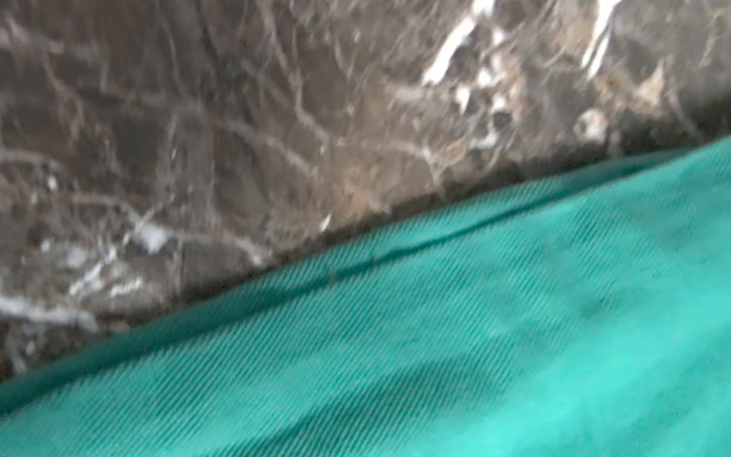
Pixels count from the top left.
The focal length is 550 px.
- Tell me how far into the scene the spot at x=257, y=245 sits, measured from the camera. Give it in centimetres. Return JSON.
- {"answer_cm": 15.2}
- In this picture, how far from the camera is the spot at x=687, y=23? Give it in centimetres. Return JSON.
- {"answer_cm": 25.4}
- For this image, determine the depth of the spot at x=258, y=265. Give it in centimetres. Return JSON.
- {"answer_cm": 15.3}
- Compute the norm of the vector from the spot at x=257, y=245 to the spot at x=683, y=114. Give it in centimetres. Return JSON.
- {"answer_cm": 19.3}
- At what distance from the camera does the spot at x=308, y=51 appear? Give it in centimetres. Return JSON.
- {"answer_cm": 15.4}
- Is the spot at x=683, y=114 located more distant from the camera compared to the spot at x=599, y=319? Return JSON.
- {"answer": true}
